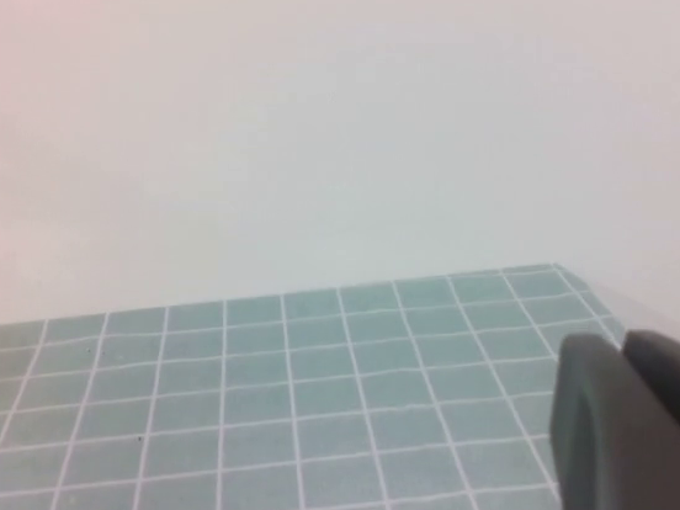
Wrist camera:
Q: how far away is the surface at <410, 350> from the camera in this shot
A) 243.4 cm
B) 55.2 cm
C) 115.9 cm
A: B) 55.2 cm
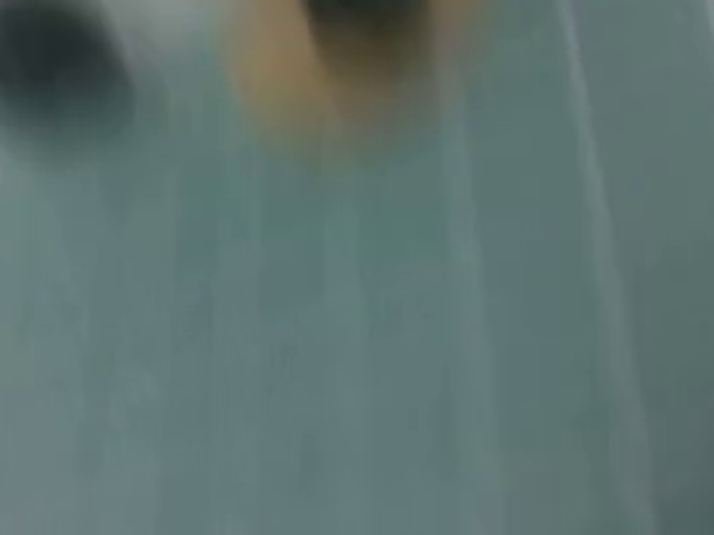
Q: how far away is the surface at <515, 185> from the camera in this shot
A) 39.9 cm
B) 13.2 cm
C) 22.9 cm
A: A) 39.9 cm
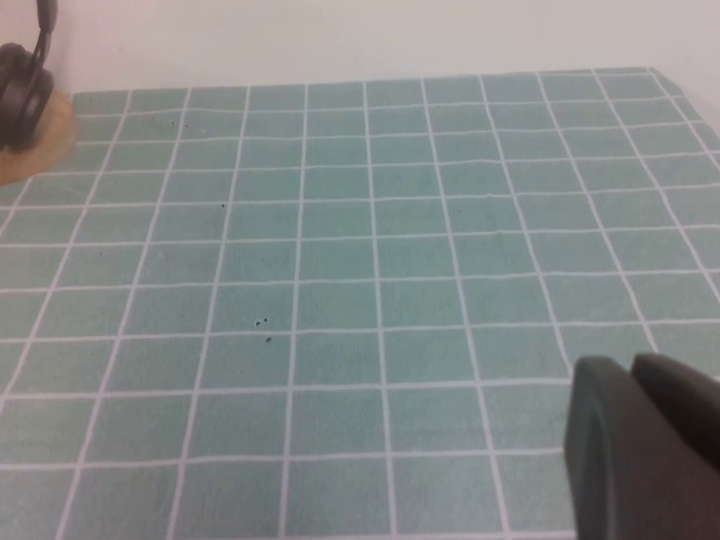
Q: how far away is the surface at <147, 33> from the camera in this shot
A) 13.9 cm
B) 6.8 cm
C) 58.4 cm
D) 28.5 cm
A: C) 58.4 cm
